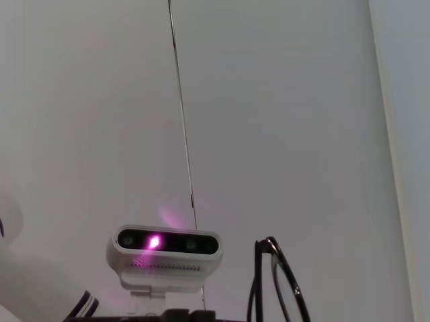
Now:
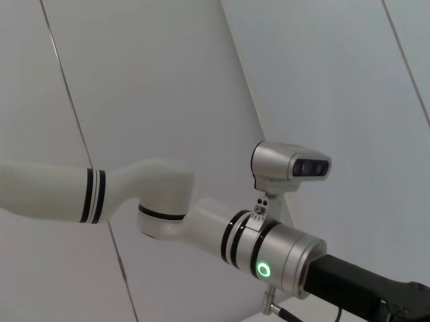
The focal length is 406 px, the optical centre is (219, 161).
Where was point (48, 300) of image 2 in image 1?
[123, 293]
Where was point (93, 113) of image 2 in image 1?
[198, 109]
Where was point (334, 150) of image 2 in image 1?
out of view
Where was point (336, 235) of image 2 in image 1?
out of view
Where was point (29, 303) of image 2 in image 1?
[104, 292]
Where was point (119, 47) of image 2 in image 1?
[237, 39]
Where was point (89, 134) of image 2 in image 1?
[190, 131]
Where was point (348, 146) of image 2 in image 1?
out of view
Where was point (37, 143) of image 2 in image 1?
[138, 133]
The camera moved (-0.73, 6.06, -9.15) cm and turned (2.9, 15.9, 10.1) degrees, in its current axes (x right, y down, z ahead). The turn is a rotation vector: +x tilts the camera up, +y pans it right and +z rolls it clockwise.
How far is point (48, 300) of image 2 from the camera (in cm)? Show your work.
Same point in image 1: (123, 293)
Lens distortion: small
Corrected for the turn = (123, 293) rotated by (-2.9, -15.9, -10.1) degrees = (21, 359)
Parallax in y = 359 − 300 = 59 px
Pixels from centre = 359 − 161 = 198 px
Depth = (focal length × move down − pixels from centre × move ahead) / parallax = (406 × 6.06 − 198 × (-9.15)) / 59 = (2460.36 − (-1811.7)) / 59 = 4272.06 / 59 = 72.4 cm
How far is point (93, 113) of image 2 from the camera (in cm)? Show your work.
Same point in image 1: (198, 109)
Lens distortion: small
Corrected for the turn = (198, 109) rotated by (-2.9, -15.9, -10.1) degrees = (74, 142)
Parallax in y = 142 − 113 = 29 px
Pixels from centre = 142 − 161 = -19 px
Depth = (focal length × move down − pixels from centre × move ahead) / parallax = (406 × 6.06 − (-19) × (-9.15)) / 29 = (2460.36 − 173.85) / 29 = 2286.51 / 29 = 78.8 cm
